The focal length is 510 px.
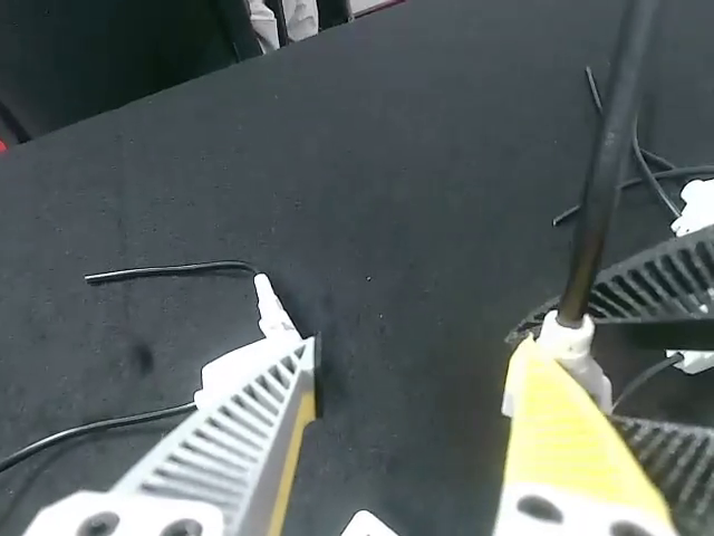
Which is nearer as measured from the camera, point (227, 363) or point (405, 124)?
point (227, 363)

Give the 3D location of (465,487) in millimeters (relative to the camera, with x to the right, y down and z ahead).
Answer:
(52, 97, 220)

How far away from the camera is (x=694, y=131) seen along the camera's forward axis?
0.320 metres

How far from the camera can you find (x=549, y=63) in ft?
1.257

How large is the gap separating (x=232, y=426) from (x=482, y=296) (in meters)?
0.205

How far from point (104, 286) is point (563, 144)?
1.008ft

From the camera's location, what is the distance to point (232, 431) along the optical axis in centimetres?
9.2

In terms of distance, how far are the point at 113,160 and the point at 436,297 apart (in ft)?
0.905

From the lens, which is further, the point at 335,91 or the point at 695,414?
the point at 335,91

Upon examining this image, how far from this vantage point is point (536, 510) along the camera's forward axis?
0.257 ft

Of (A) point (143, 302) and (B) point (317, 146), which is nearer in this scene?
(A) point (143, 302)

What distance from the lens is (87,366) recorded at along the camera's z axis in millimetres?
285

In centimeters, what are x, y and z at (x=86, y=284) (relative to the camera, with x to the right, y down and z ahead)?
(-16.3, 1.4, 32.2)

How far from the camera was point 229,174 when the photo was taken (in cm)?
36.5

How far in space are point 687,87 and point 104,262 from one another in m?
0.407

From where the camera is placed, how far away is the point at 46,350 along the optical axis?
0.974 ft

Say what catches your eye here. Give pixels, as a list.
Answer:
- black cable (608, 166)
- held plug (575, 340)

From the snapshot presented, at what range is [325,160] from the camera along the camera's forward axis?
35.9 cm
